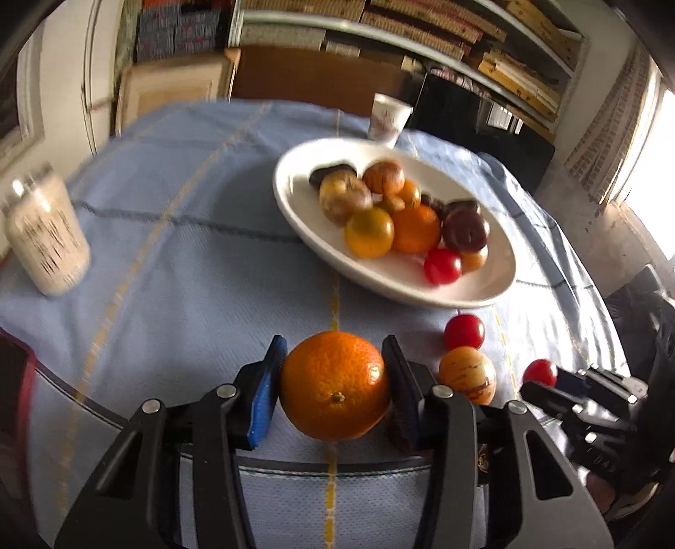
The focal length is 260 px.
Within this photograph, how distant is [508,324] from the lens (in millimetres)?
209

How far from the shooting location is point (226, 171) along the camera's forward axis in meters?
0.26

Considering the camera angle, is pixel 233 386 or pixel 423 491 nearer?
pixel 233 386

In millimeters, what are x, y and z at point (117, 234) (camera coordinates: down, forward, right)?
(-39, 168, -192)

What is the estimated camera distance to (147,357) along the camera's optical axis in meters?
0.12

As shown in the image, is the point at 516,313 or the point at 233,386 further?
the point at 516,313

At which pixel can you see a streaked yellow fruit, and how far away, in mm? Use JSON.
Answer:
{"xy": [466, 374], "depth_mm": 125}

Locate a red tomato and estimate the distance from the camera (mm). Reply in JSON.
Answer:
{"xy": [464, 332], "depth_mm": 158}

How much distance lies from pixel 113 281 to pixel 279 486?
17.8 cm

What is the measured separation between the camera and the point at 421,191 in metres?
0.31

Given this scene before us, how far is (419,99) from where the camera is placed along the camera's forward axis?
93.5cm

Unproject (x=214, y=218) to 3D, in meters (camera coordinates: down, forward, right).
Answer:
(-0.052, 0.206, -0.104)

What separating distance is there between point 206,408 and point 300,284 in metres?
0.12

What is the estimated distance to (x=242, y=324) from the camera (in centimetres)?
15.4

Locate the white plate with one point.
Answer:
(295,211)

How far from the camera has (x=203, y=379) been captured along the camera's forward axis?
12.5 centimetres

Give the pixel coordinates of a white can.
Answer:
(49, 240)

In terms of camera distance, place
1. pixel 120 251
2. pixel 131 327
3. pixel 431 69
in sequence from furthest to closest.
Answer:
pixel 431 69 → pixel 120 251 → pixel 131 327

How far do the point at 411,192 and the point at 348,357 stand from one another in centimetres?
19.4

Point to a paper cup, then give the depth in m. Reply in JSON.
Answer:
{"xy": [390, 116], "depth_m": 0.373}

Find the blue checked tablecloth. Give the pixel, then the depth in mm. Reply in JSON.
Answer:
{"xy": [177, 304], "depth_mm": 149}

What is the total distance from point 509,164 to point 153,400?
1.65 m

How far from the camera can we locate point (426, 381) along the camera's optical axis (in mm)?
84
